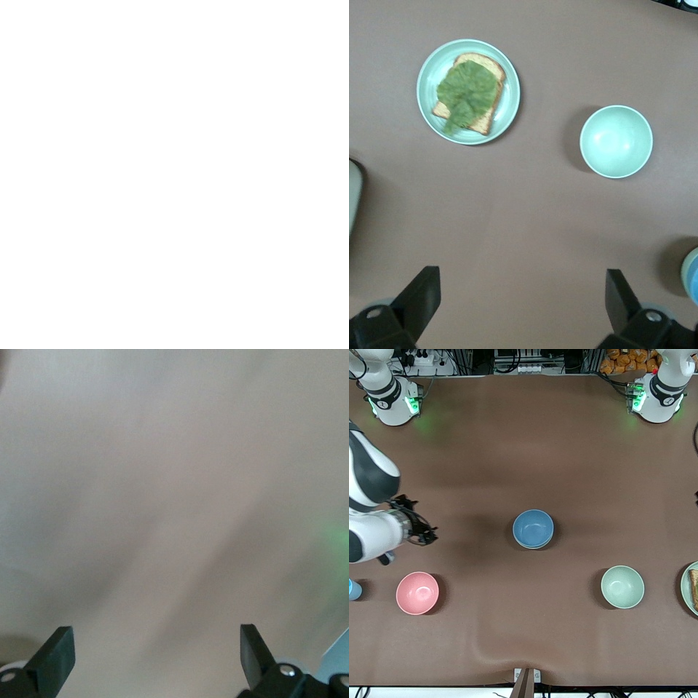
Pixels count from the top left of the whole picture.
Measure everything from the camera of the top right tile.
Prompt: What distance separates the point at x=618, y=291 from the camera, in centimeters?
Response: 12.2 centimeters

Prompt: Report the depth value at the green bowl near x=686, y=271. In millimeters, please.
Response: 533 millimeters

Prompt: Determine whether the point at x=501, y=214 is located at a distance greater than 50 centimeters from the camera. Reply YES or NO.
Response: YES

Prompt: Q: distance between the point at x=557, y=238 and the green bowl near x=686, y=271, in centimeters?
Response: 26.3 centimeters

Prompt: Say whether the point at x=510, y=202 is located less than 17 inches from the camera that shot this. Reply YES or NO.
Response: NO

